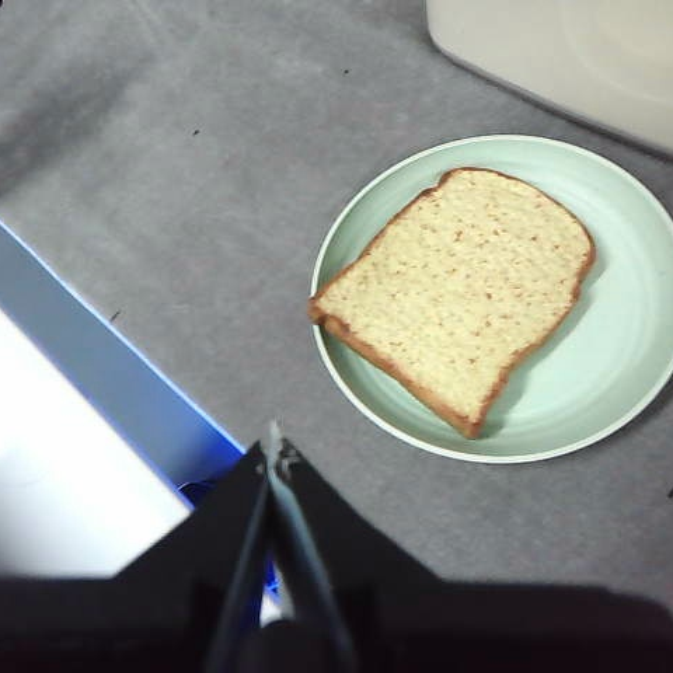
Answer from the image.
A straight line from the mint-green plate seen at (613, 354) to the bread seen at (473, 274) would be 3.3 in long.
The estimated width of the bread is 4.3 in.
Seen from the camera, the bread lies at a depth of 13.9 in.
